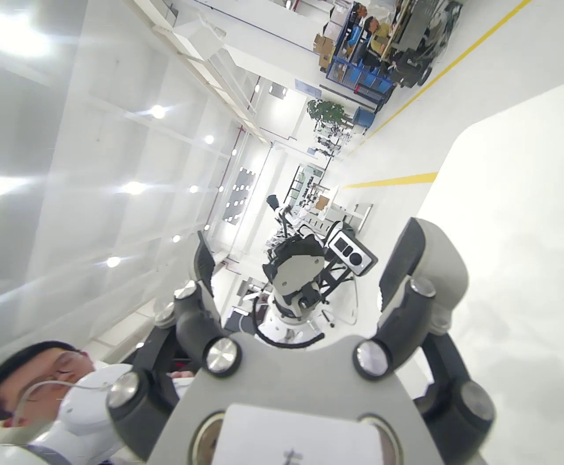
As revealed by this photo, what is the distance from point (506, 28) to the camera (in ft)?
5.480

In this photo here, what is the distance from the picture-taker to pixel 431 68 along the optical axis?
291.6cm

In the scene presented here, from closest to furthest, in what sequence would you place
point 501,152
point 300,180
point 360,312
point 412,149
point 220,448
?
point 220,448 < point 501,152 < point 360,312 < point 412,149 < point 300,180

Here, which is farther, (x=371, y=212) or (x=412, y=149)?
(x=371, y=212)

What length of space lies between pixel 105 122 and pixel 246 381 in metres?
4.906

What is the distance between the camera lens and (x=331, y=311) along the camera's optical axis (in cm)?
269.7

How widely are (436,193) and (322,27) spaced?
547.4 cm

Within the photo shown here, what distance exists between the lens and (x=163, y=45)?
3813 mm

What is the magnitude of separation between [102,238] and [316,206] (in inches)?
166.53

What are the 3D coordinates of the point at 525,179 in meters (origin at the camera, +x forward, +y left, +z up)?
(0.351, -0.405, 0.067)

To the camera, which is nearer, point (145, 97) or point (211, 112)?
point (145, 97)

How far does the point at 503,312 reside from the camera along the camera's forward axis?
0.300m

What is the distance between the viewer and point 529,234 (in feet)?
1.016

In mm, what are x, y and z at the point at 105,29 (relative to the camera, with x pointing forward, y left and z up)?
(2973, 2958, 2876)

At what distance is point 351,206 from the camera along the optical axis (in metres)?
3.888

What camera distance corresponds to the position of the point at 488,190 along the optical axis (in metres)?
0.413

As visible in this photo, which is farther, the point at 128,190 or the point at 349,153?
the point at 349,153

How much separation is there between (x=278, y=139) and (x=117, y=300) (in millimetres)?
6413

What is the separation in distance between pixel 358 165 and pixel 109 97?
4.862 metres

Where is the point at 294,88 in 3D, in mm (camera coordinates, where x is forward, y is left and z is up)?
(5073, 100, 3344)

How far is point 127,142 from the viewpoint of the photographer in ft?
12.253

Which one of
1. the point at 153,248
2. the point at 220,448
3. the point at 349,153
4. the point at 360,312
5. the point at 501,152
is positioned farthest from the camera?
the point at 349,153

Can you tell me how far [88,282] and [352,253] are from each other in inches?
223.49
